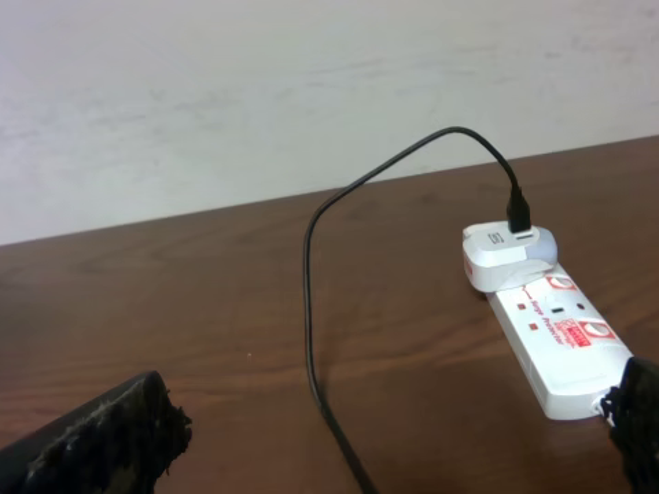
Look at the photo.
Q: Is the white adapter @ (x=507, y=258) on the left or right of the gripper as seen in the photo?
A: right
Q: I want to know how far the white adapter @ (x=507, y=258) is from the camera.
A: 33.0 cm
